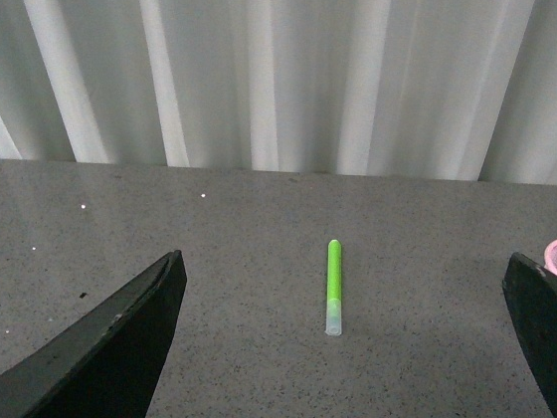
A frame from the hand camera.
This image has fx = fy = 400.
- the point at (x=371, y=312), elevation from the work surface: 0 cm.
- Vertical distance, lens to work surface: 33 cm.
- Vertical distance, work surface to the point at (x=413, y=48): 21 cm.
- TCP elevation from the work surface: 26 cm.
